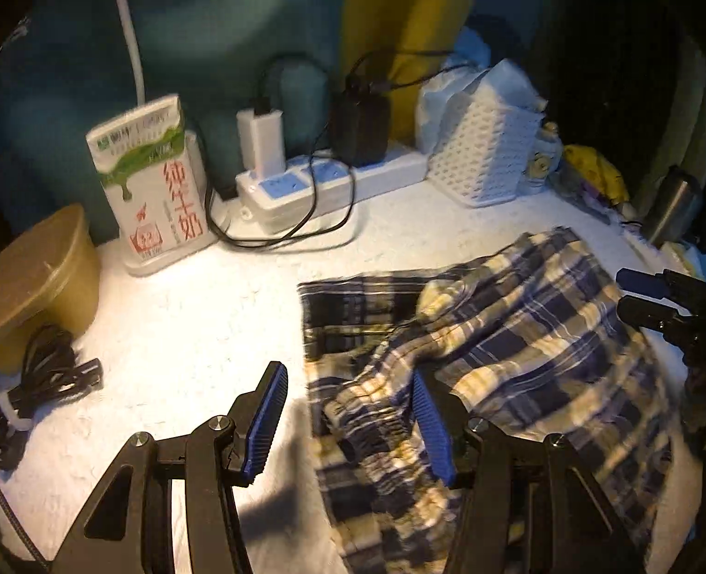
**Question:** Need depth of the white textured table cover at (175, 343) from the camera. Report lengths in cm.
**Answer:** 14.6

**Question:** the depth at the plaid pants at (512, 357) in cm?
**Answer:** 11.4

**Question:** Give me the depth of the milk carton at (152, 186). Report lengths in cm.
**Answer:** 14.2

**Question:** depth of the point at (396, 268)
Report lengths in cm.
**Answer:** 20.1

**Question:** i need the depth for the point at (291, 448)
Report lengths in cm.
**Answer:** 11.5

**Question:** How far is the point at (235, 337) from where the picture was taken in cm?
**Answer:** 15.5

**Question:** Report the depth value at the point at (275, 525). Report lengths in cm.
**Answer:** 9.0

